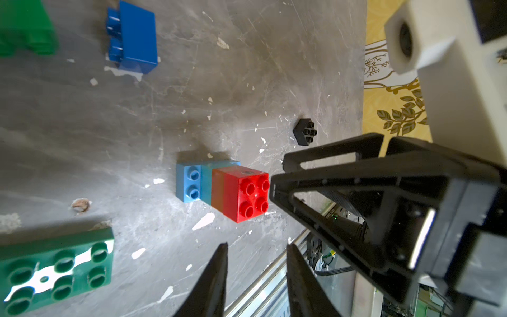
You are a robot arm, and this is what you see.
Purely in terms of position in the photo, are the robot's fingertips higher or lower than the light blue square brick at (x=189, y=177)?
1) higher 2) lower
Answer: 2) lower
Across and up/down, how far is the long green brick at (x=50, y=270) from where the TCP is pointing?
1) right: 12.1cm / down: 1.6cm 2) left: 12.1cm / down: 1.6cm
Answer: 2) left: 12.1cm / down: 1.6cm
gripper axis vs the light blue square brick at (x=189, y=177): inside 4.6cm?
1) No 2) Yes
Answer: 1) No
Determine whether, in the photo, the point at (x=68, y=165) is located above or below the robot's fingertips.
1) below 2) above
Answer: 2) above
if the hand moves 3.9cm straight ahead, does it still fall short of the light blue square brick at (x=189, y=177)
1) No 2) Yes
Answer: 2) Yes
